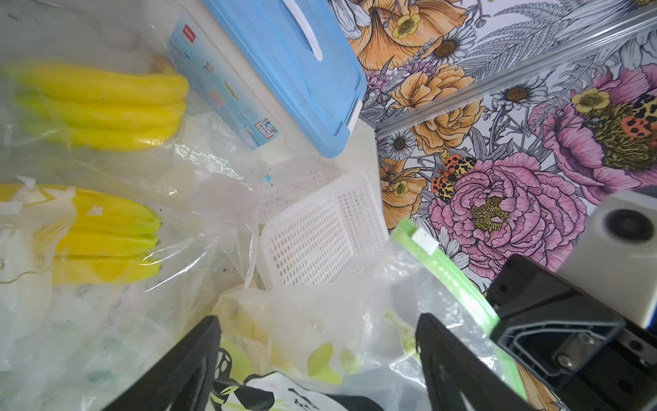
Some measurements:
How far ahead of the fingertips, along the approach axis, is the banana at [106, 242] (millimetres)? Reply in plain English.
It's 112 millimeters.
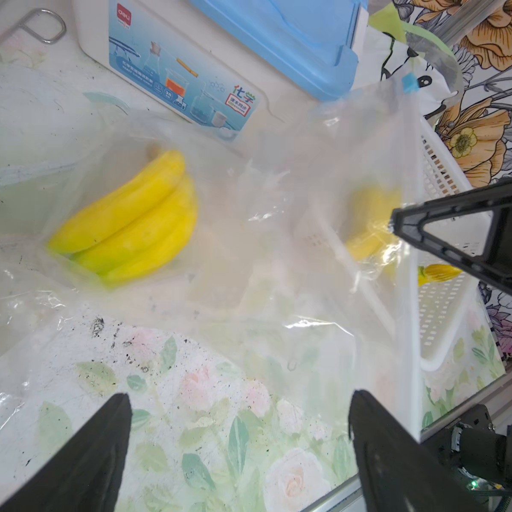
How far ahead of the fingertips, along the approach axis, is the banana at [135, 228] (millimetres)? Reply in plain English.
It's 202 millimeters.
